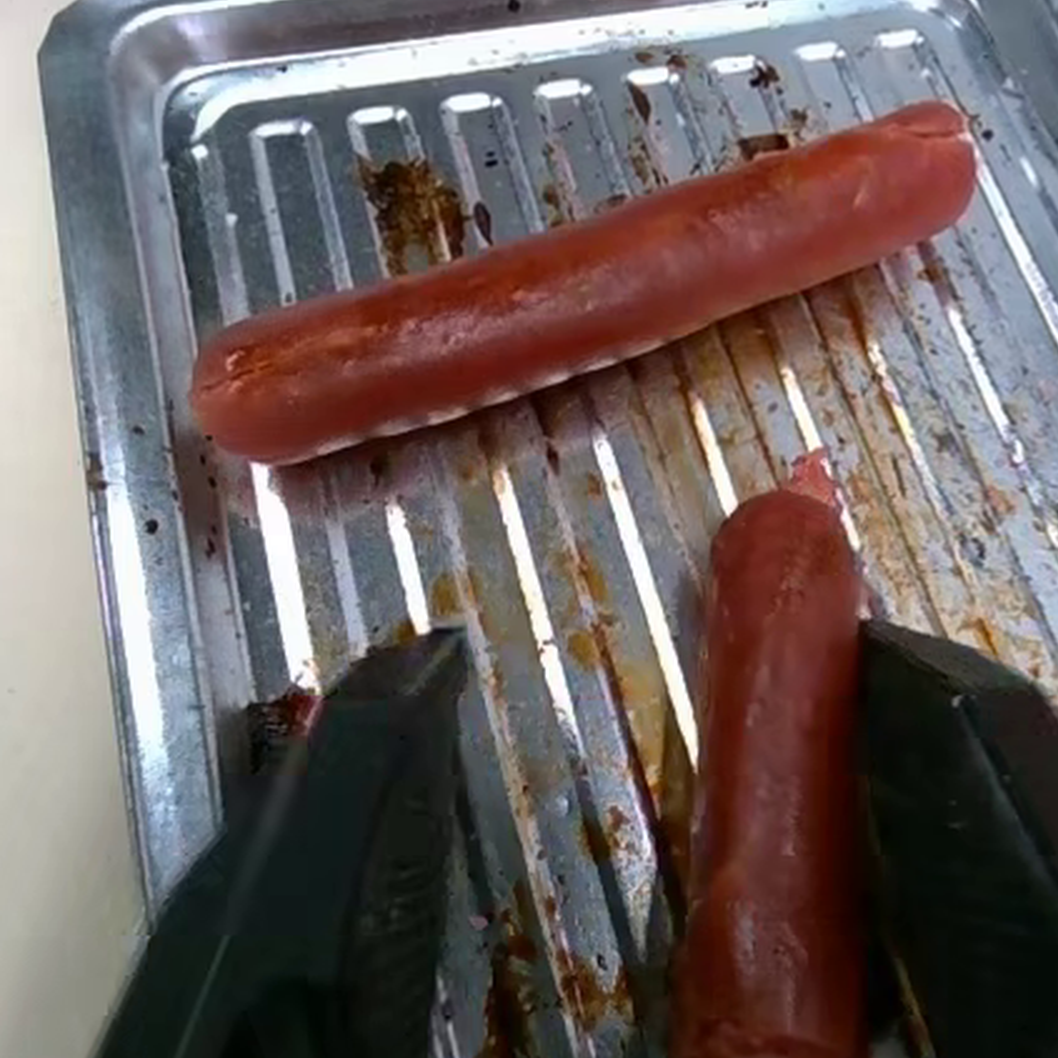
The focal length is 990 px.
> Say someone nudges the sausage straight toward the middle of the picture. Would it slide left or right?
right
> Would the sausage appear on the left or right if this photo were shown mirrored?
right
